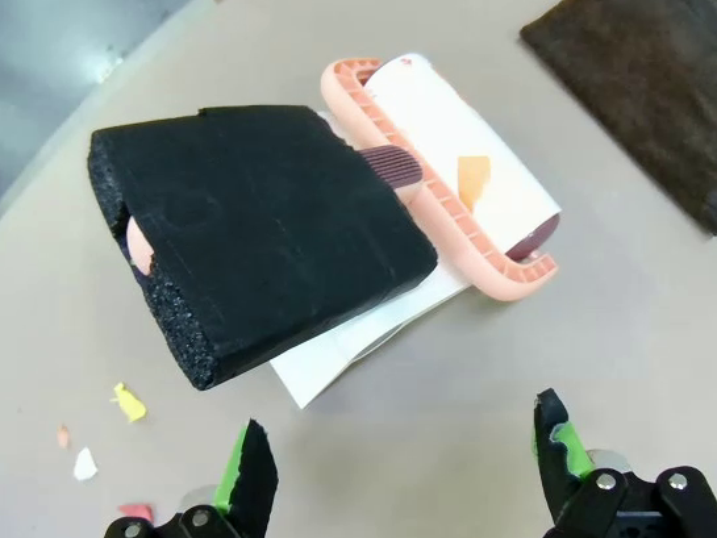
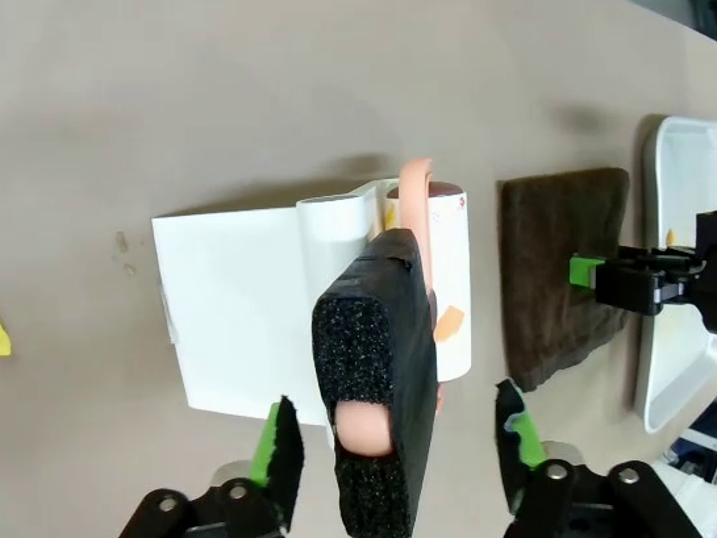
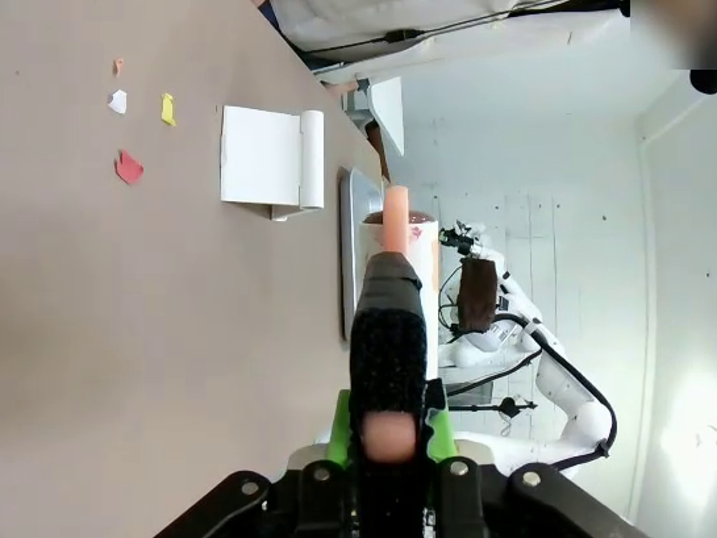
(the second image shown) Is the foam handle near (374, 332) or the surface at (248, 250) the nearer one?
foam handle near (374, 332)
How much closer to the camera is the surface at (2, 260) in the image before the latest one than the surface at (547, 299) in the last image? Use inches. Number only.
136.5
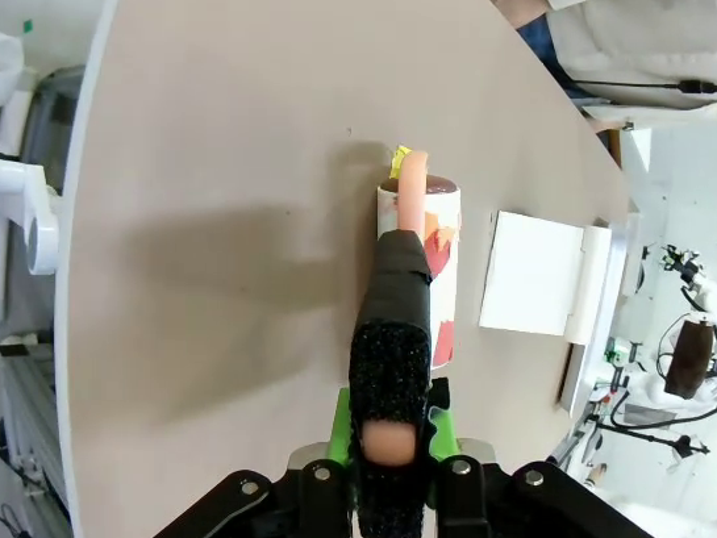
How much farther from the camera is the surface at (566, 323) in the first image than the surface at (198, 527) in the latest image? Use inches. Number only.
5.7
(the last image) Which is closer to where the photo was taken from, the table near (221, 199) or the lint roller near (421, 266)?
lint roller
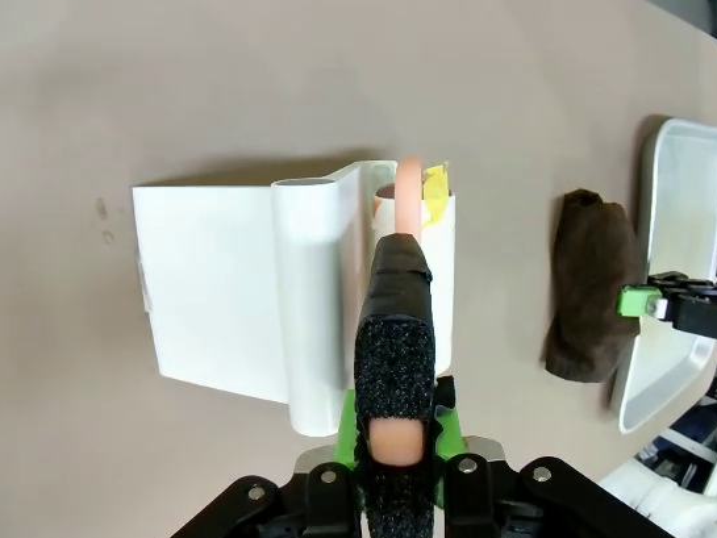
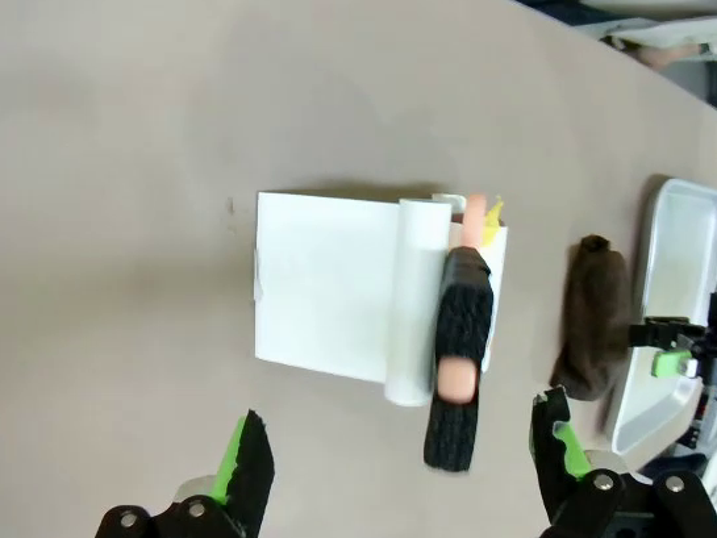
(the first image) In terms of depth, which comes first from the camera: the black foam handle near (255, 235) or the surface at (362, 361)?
black foam handle near (255, 235)
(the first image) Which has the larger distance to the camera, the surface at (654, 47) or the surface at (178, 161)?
surface at (654, 47)
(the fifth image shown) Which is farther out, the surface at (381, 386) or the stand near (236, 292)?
stand near (236, 292)
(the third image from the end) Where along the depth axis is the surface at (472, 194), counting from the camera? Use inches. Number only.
13.8
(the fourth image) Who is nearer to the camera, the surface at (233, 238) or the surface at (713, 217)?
surface at (233, 238)
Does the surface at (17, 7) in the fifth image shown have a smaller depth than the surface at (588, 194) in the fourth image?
yes
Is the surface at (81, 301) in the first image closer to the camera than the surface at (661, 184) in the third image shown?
yes
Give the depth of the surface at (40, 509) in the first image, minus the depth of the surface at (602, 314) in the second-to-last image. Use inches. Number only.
-4.1
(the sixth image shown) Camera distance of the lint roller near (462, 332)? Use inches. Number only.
6.9
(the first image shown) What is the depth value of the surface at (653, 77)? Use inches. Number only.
9.0
